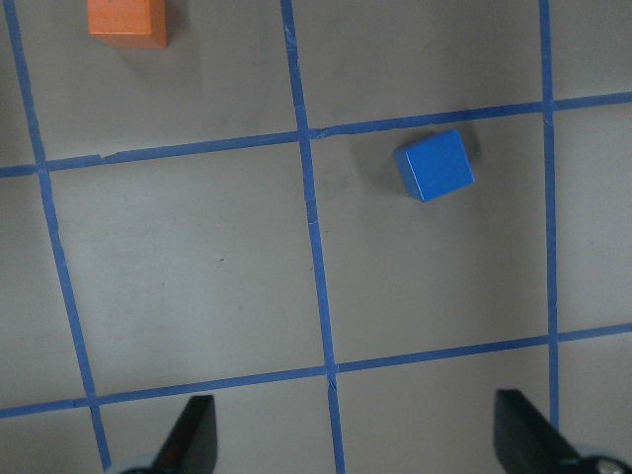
What distance separates the surface at [306, 429] from the camera?
A. 82.3 cm
B. 29.1 cm
C. 48.9 cm
C
Check whether the distance from the camera to the surface at [533, 352] is below 30 cm.
A. No
B. Yes
A
How far away from the viewer does the surface at [433, 201] sit?
A. 70.1 cm
B. 45.3 cm
B
What depth would a depth sensor at the camera report for the surface at [325, 363]?
A. 86.7 cm
B. 47.7 cm
B
Now find how far the surface at [325, 363] is from the surface at [54, 390].
A. 48.2 cm
B. 84.1 cm
C. 146.5 cm
D. 27.7 cm
D
The surface at [54, 390] — depth?
A. 46.5 cm
B. 24.6 cm
A
